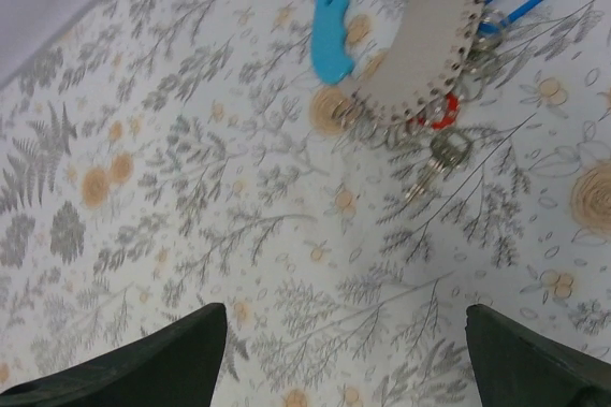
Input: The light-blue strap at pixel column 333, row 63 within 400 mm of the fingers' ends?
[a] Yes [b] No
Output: a
